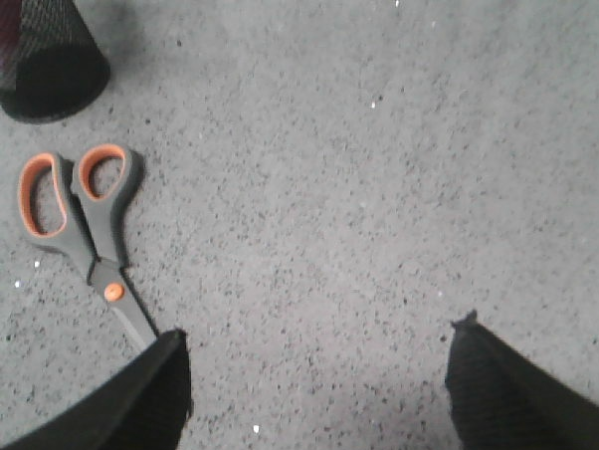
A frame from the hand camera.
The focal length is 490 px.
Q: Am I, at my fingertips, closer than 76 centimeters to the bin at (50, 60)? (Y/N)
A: Y
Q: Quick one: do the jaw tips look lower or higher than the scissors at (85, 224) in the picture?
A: Lower.
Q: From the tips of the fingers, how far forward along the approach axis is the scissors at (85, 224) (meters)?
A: 0.184 meters.
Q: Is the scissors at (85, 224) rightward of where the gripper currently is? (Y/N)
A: N
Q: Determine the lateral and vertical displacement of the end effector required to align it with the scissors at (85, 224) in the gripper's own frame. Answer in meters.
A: 0.142 meters to the left / 0.032 meters down.
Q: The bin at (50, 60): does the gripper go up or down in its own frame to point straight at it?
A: Up.
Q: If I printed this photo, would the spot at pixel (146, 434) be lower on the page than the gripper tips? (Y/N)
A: Y.
